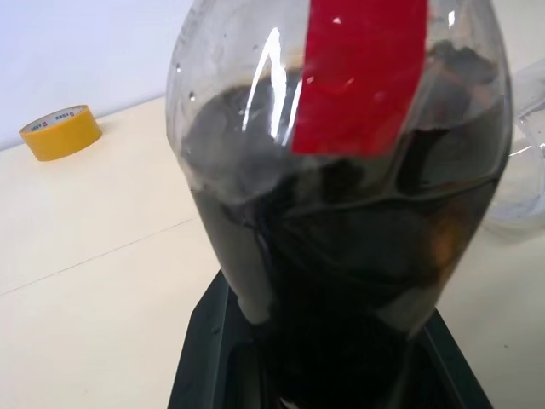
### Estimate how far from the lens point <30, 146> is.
15.1 inches

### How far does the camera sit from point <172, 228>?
8.7 inches

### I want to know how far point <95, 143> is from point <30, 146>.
2.7 inches

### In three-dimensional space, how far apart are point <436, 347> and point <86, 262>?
8.3 inches

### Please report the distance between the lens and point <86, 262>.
8.4 inches

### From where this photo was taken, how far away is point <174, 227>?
8.8 inches

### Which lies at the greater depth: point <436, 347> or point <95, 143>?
point <95, 143>

